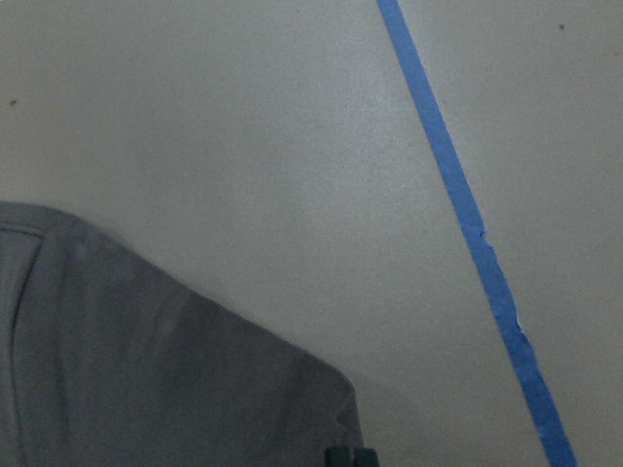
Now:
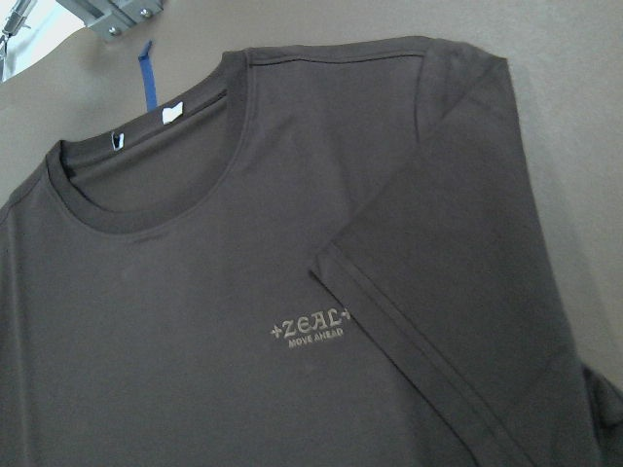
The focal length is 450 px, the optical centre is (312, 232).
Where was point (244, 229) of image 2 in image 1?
out of view
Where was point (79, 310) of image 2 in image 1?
out of view
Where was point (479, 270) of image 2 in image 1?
out of view
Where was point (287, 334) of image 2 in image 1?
out of view
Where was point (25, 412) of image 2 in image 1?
out of view
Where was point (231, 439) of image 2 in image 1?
out of view
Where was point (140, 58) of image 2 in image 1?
out of view
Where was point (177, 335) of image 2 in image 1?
out of view
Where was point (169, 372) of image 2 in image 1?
out of view
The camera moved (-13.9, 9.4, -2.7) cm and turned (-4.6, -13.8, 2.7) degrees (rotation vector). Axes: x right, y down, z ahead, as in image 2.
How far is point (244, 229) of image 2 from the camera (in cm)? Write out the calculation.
In image 1: out of view, so can't triangulate
Depth ≈ 30.4 cm
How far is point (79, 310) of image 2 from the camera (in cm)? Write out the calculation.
In image 1: out of view, so can't triangulate
Depth ≈ 34.3 cm
